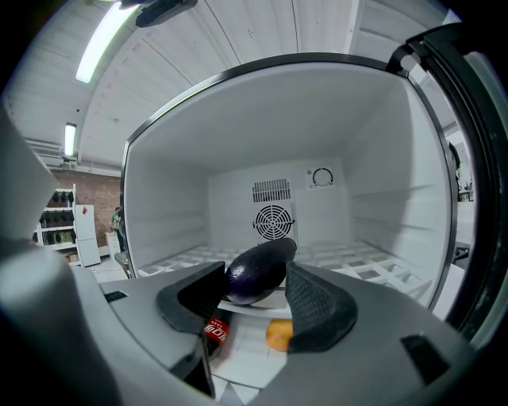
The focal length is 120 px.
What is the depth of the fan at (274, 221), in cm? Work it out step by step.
Real span ≈ 8.1 cm
Edges: (261, 235), (286, 210)
Apparent span = √((286 − 261)² + (235 − 210)²) = 35 px
Distance = focal length × real span ÷ apparent span = 120 × 8.1 ÷ 35 = 27.8 cm
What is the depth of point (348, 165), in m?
0.207
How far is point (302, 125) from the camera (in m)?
0.141
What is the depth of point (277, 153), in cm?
22.3
